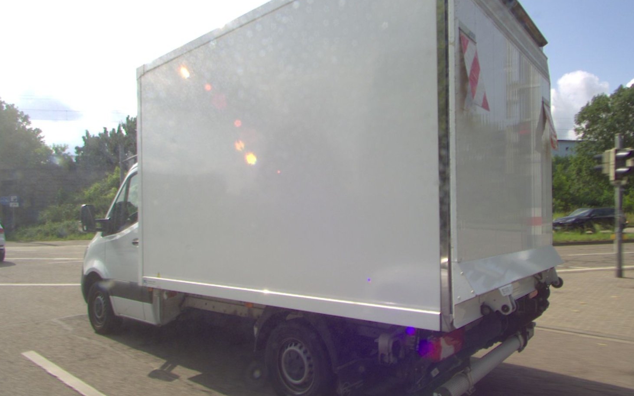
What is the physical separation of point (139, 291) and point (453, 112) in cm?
350

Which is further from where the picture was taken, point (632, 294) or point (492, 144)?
point (632, 294)

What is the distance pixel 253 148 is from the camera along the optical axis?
3.34m

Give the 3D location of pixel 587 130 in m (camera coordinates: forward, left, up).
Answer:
(38.89, -24.60, 5.87)

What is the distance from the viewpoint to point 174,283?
13.1ft

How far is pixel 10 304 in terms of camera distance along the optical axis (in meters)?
8.15

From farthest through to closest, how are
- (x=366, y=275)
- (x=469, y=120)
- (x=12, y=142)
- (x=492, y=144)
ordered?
(x=12, y=142) → (x=492, y=144) → (x=469, y=120) → (x=366, y=275)

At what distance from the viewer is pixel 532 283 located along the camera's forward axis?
373cm

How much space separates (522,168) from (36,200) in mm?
46034

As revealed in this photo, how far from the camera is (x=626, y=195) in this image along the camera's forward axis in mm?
48987

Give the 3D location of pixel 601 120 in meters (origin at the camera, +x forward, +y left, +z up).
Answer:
(37.28, -24.82, 6.43)

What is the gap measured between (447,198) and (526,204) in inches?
69.9

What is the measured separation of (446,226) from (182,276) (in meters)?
2.43

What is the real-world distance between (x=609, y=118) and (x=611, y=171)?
34649 mm

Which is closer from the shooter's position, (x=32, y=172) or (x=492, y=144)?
(x=492, y=144)

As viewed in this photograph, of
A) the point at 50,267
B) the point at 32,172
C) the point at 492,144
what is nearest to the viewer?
the point at 492,144

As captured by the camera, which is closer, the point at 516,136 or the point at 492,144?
the point at 492,144

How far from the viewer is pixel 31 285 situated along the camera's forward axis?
34.3 feet

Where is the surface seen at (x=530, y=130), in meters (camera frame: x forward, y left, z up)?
(4.17, -2.09, 0.62)

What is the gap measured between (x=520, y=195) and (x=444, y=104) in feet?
5.94

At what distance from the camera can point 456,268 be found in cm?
281

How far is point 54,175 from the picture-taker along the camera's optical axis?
4072 cm

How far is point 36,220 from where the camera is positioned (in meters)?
37.1
